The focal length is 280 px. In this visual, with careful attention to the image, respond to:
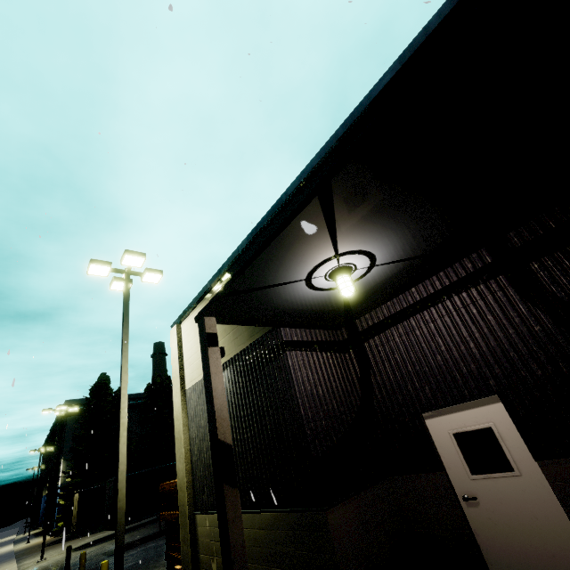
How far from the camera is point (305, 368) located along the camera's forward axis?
246 inches

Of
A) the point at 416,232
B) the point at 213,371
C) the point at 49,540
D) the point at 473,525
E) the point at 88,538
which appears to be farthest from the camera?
the point at 49,540

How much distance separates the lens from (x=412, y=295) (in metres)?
6.25

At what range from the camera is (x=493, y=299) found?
5.10m

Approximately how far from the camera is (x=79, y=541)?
23516mm

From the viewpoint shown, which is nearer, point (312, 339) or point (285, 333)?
point (285, 333)

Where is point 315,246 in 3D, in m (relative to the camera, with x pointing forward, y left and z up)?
(3.96, -0.43, 0.54)

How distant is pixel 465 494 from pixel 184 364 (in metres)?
8.60

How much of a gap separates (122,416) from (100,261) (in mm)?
5250

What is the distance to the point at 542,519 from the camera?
433 cm

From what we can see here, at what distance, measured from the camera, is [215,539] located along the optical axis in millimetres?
7281

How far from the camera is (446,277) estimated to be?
5762mm

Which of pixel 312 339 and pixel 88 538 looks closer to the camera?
pixel 312 339

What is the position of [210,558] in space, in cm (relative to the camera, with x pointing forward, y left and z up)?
(731, 191, -703)

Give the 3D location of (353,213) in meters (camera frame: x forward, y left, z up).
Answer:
(3.54, -0.85, 0.89)

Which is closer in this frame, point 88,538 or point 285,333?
point 285,333

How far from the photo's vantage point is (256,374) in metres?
6.86

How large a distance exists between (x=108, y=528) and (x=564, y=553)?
21436 millimetres

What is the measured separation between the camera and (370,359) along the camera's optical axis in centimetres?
681

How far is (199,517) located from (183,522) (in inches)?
26.1

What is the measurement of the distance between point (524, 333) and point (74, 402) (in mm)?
54410

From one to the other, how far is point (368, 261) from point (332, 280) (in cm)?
70

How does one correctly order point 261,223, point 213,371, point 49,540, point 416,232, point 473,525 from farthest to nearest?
1. point 49,540
2. point 261,223
3. point 473,525
4. point 213,371
5. point 416,232
